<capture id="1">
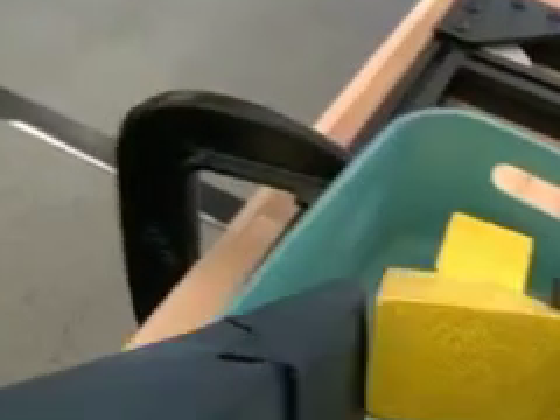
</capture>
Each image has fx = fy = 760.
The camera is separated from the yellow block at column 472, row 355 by 91 mm.
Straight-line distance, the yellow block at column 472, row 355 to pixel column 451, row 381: 4 mm.
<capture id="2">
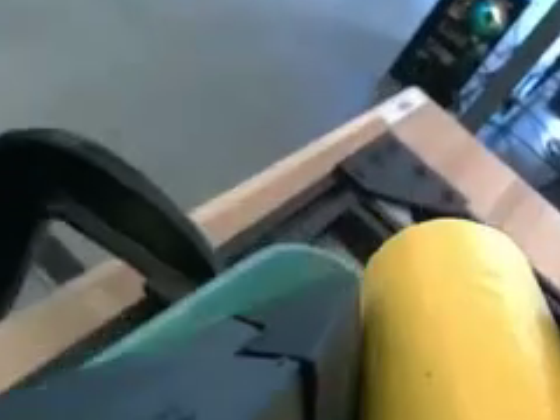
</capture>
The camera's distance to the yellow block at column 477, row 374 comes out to 78 mm.
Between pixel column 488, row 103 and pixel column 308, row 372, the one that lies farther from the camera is pixel column 488, row 103.
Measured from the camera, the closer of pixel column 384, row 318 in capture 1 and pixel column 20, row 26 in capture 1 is pixel column 384, row 318 in capture 1.
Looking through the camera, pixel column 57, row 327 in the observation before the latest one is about 1243 mm away.
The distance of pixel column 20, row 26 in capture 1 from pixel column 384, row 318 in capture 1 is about 1832 mm.
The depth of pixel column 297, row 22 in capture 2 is 2406 mm.
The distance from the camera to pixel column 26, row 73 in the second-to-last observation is 1667 mm.
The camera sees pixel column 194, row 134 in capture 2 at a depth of 1780 mm.
